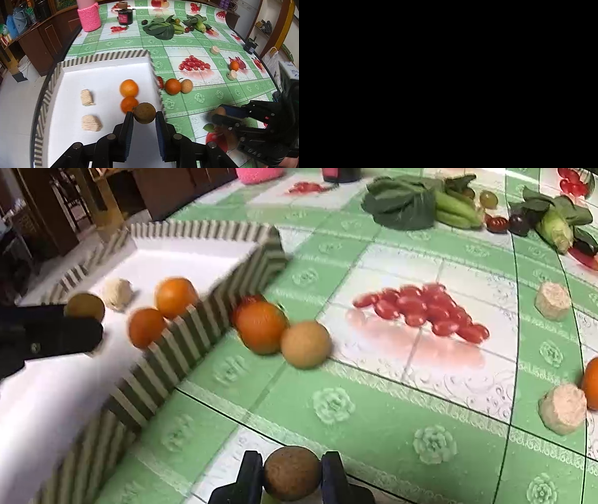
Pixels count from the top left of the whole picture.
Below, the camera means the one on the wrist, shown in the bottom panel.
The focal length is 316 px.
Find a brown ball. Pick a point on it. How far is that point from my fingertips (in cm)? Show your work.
Where the fingertips would meet: pixel (291, 466), depth ≈ 12.9 cm
Brown ball: pixel (291, 472), depth ≈ 10.9 cm
Forward = object depth - fingertip depth = 10.9 - 12.9 = -2.0 cm
Right of the fingertips ≈ 0.0 cm
Down from the fingertips ≈ -0.3 cm
Straight-line distance = √(forward² + right² + down²) = √((-2.0)² + 0.0² + (-0.3)²) = 2.0 cm
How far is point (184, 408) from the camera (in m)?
0.180
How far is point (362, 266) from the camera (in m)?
0.239
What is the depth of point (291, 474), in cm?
10.9
